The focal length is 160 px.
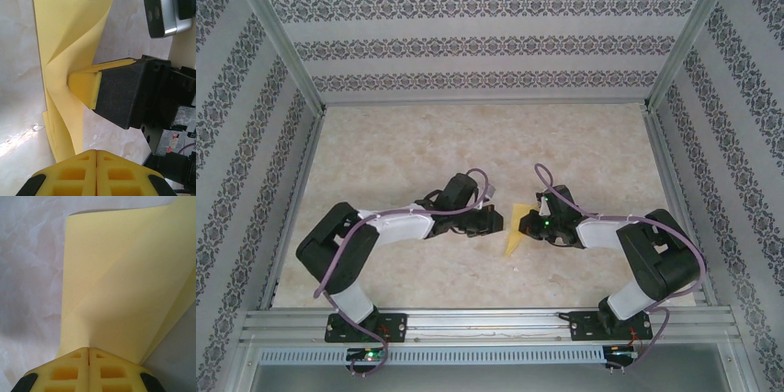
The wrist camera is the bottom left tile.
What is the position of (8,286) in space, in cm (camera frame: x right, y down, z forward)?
(-8.5, -0.7, 14.7)

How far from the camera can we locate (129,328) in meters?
0.076

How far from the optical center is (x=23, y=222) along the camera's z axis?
0.397 ft

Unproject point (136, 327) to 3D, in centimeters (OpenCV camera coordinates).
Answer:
(1.7, 1.5, 7.4)

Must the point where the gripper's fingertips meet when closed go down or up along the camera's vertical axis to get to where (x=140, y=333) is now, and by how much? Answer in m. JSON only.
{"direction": "up", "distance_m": 0.019}

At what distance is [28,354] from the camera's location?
13.8cm

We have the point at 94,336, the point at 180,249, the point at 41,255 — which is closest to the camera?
the point at 180,249

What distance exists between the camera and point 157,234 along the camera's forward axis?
0.216 ft

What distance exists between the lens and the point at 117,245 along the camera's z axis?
0.077 metres

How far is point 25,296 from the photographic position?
131 millimetres

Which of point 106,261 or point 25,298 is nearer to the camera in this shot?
point 106,261

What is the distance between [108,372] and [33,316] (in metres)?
0.081

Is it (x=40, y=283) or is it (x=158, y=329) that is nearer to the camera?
(x=158, y=329)

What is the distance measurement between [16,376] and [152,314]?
0.517ft

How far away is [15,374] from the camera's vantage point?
15.8 cm

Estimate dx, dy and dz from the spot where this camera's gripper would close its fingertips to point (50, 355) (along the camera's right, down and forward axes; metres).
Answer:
(-0.030, 0.010, 0.025)

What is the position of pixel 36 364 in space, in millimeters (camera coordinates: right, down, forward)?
(-52, 60, 131)

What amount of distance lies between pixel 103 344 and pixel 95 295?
0.086 ft

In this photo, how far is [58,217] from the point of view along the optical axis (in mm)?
98

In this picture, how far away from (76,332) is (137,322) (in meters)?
0.041

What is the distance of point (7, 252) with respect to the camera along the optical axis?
14.1 cm

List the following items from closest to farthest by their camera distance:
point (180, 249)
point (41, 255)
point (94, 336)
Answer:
point (180, 249) < point (94, 336) < point (41, 255)

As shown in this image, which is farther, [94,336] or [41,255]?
[41,255]

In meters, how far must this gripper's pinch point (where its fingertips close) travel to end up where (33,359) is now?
0.068

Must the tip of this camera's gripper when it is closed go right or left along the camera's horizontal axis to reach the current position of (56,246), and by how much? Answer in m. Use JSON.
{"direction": "left", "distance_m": 0.021}

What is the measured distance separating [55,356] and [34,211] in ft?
0.345

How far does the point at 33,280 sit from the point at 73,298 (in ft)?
0.147
